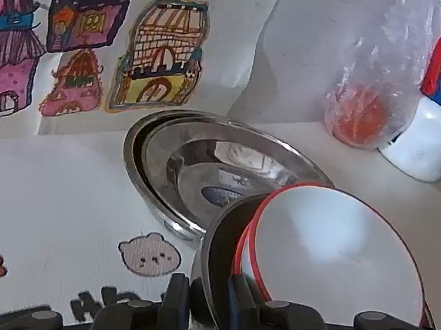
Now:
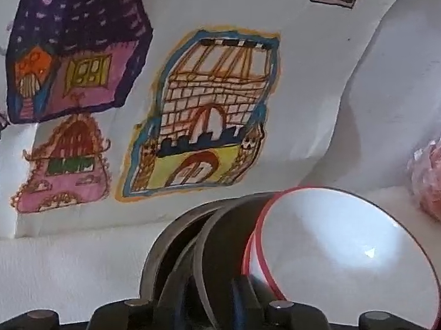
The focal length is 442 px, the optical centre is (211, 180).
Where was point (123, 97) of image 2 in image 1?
[112, 39]
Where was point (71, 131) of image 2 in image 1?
[80, 59]
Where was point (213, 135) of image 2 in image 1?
[167, 67]
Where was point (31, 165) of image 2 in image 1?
[55, 80]
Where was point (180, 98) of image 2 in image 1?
[146, 41]
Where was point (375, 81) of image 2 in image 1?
[282, 35]
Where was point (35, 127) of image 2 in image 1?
[60, 55]
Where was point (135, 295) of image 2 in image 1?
[119, 165]
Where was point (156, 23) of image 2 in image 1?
out of view
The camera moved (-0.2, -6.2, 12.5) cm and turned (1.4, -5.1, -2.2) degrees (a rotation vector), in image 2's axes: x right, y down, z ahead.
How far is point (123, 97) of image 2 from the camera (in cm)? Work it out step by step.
Match in image 1: (112, 39)
Lens distortion: too large to triangulate
Depth ≈ 19.5 cm
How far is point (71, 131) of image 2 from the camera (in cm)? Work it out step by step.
Match in image 1: (80, 59)
Lens distortion: too large to triangulate
Depth ≈ 18.9 cm
